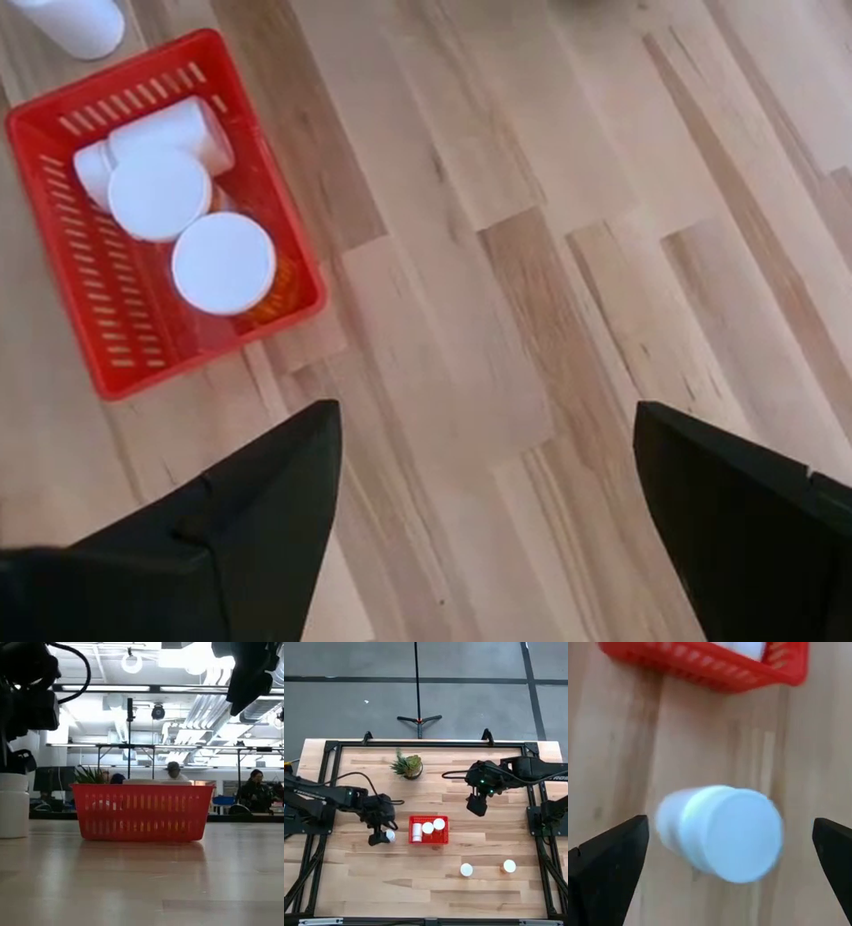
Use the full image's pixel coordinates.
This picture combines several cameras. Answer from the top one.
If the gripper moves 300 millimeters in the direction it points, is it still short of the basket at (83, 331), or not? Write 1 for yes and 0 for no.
0

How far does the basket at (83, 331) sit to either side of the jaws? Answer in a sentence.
Centering the tool tip on the basket at (83, 331) calls for a sideways translation of 17.3 centimeters to the left.

